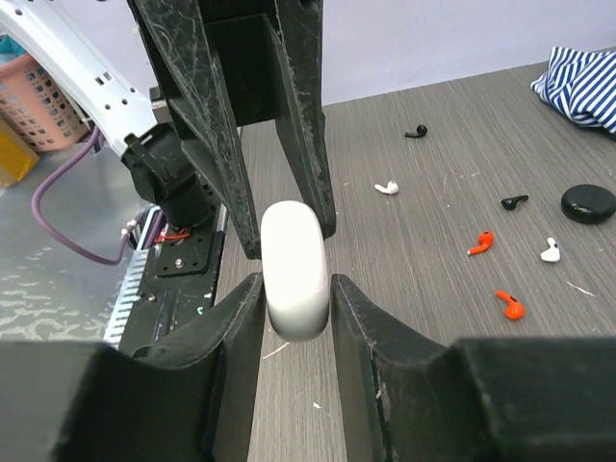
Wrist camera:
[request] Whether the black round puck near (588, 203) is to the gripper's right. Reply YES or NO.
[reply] YES
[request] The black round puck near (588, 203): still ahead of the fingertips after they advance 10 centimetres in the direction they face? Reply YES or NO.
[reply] YES
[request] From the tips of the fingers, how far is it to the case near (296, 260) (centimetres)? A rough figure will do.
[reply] around 4 centimetres
